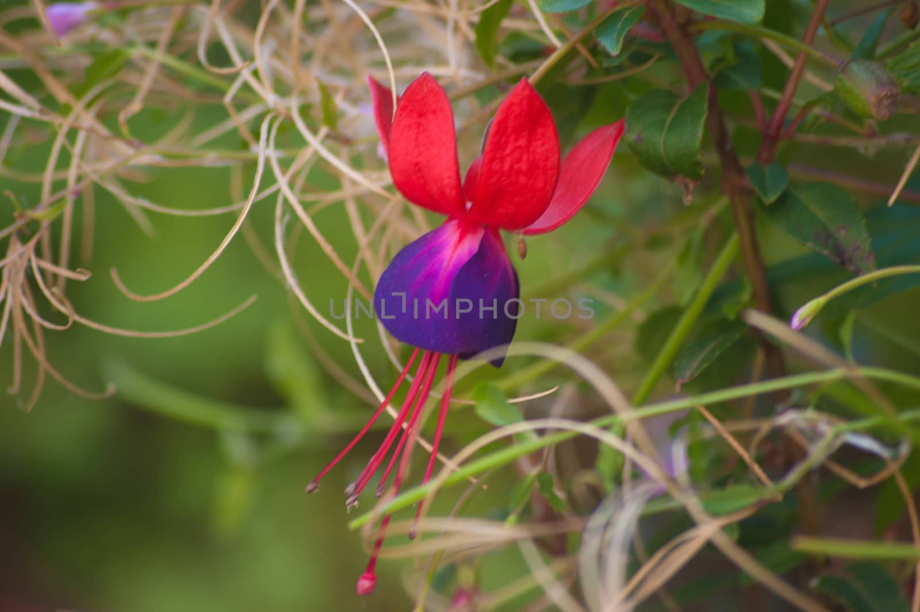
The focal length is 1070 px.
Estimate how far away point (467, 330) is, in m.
0.21
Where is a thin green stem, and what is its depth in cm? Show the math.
Position in the image: (686, 322)
Edges: (635, 404), (736, 233)
Size in pixels = √((736 − 635)² + (404 − 233)²) = 199 px
True size ≈ 4.9 cm
Distance from the camera = focal length × true size / size in pixels = 1070 × 4.9 / 199 = 26.3 cm
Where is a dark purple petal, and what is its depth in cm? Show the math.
Position in the image: (451, 292)
Edges: (374, 301), (517, 283)
Size in pixels = √((517 − 374)² + (301 − 283)²) = 144 px
True size ≈ 3.0 cm
Distance from the camera = focal length × true size / size in pixels = 1070 × 3.0 / 144 = 22.3 cm
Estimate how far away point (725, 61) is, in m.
0.25
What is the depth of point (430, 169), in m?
0.21
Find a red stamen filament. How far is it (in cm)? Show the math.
Position in the image: (397, 483)
Edges: (361, 593), (437, 355)
Size in pixels = √((437 − 361)² + (593 − 355)²) = 250 px
True size ≈ 5.2 cm
Distance from the camera = focal length × true size / size in pixels = 1070 × 5.2 / 250 = 22.3 cm
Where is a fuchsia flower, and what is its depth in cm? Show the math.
Position in the image: (464, 249)
Edges: (358, 591), (524, 80)
Size in pixels = √((524 − 358)² + (591 − 80)²) = 537 px
True size ≈ 10.9 cm
Distance from the camera = focal length × true size / size in pixels = 1070 × 10.9 / 537 = 21.7 cm
